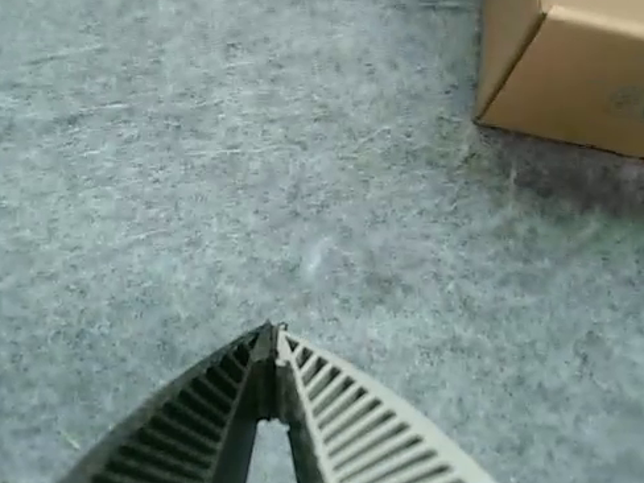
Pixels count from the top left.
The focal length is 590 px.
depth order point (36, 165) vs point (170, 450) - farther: point (36, 165)
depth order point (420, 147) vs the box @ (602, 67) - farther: point (420, 147)
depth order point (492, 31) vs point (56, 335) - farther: point (492, 31)
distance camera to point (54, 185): 0.179m
